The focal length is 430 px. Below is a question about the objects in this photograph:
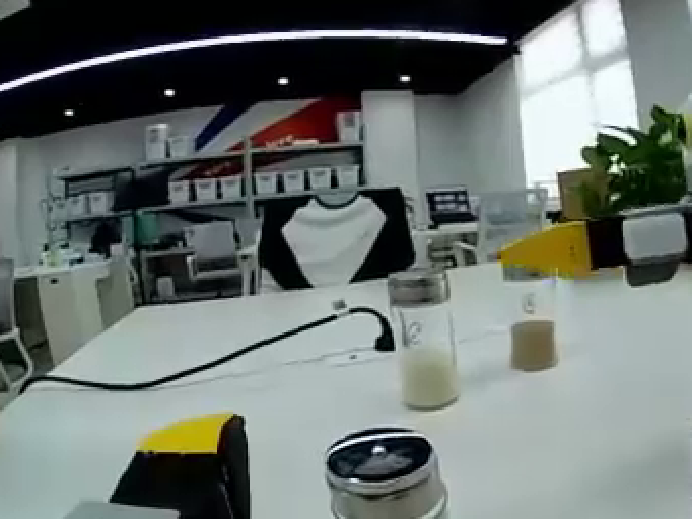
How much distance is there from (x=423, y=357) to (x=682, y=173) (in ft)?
2.269

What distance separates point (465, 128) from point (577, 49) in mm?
2464

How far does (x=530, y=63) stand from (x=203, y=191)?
13.022ft

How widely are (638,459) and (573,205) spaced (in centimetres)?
92.0

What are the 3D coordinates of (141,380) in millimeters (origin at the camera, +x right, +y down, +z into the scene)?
(-284, 158, 511)

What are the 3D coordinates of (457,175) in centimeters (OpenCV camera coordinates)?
(144.1, -110.7, 537.6)

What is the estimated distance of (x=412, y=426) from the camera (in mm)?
342

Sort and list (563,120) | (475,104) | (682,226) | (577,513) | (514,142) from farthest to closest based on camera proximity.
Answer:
(475,104)
(514,142)
(563,120)
(577,513)
(682,226)

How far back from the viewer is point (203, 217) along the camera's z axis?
5.118m

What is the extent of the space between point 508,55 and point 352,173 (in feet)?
7.482

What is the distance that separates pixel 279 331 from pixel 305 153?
465.2 cm

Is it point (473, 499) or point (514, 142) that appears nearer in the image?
point (473, 499)

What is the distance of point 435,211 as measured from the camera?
332.2 cm

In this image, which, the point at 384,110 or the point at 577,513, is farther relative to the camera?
the point at 384,110

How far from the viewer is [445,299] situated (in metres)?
0.360

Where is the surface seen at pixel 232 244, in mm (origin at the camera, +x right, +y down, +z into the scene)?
(-1227, -145, 4460)

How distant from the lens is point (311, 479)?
0.281 m

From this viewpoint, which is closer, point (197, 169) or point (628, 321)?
point (628, 321)

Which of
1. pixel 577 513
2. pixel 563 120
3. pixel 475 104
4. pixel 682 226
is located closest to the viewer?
pixel 682 226

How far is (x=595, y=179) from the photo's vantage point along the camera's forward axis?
89.2 cm

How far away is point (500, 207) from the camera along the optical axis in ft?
8.554

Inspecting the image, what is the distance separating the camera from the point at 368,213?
1.262 metres

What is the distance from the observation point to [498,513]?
20.8cm
